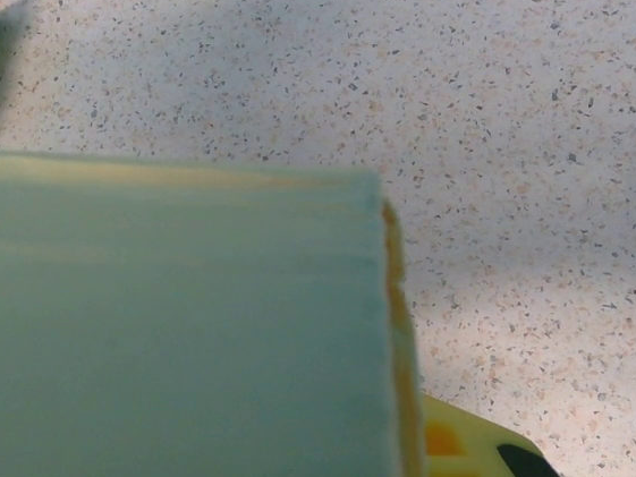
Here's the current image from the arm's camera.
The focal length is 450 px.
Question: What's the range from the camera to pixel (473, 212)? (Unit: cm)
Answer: 20.6 cm

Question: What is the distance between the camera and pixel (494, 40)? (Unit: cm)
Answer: 21.6 cm

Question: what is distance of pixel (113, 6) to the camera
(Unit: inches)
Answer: 10.8 in

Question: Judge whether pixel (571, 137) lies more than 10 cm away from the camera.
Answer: Yep

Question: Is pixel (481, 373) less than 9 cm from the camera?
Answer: Nope

